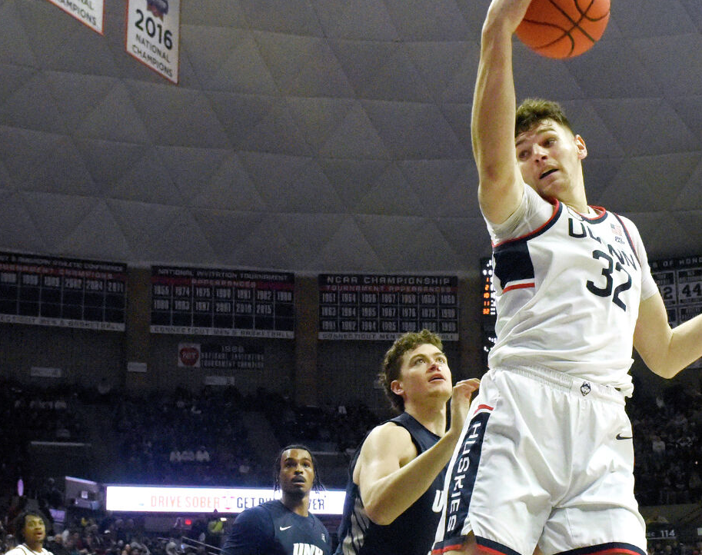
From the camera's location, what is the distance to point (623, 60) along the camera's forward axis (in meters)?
28.0

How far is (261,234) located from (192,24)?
6.90 meters

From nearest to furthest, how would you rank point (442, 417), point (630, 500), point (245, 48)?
1. point (630, 500)
2. point (442, 417)
3. point (245, 48)

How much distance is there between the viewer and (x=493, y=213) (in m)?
3.41

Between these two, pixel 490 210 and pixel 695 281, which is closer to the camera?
pixel 490 210

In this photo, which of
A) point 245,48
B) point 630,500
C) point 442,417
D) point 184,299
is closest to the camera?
point 630,500

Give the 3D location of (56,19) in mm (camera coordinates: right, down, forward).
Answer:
(-6121, -5332, 27253)

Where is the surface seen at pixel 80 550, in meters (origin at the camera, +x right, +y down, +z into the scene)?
(-5.56, 5.60, 25.90)

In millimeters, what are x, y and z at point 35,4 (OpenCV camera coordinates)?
(-6437, -5535, 26810)

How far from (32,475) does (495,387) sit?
93.7 ft

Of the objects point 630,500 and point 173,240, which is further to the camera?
point 173,240

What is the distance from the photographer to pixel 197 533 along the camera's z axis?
3019cm

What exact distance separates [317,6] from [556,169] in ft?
79.2

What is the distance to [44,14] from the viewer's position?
1070 inches

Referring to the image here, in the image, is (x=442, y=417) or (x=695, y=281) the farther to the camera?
(x=695, y=281)

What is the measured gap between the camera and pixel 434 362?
176 inches

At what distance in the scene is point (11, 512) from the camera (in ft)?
89.1

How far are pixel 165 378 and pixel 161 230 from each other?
4006mm

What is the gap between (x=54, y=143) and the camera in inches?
1165

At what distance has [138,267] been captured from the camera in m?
33.2

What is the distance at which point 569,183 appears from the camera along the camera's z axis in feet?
12.1

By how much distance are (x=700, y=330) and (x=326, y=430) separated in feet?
96.9

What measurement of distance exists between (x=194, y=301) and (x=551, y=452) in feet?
100
